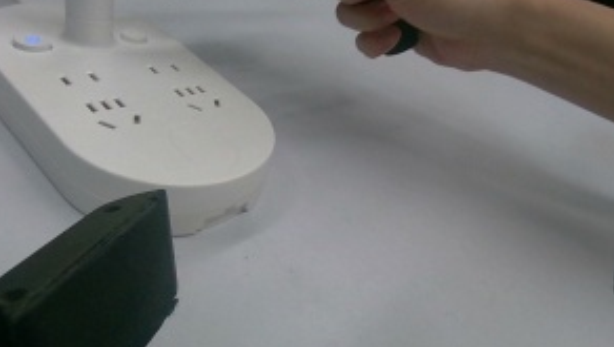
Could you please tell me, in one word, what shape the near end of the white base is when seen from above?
Rounded
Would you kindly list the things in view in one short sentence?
I can see a white power strip with a post, a person's hand holding something dark, and a dark gripper part on a pale surface.
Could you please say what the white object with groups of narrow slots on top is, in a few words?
A power strip with sockets
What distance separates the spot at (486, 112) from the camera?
~16.7 inches.
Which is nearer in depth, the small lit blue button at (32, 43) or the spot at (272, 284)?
The spot at (272, 284).
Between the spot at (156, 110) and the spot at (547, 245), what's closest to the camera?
The spot at (156, 110).
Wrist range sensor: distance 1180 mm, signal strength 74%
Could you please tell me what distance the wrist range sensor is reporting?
The wrist range sensor reports a distance of 1180 mm.
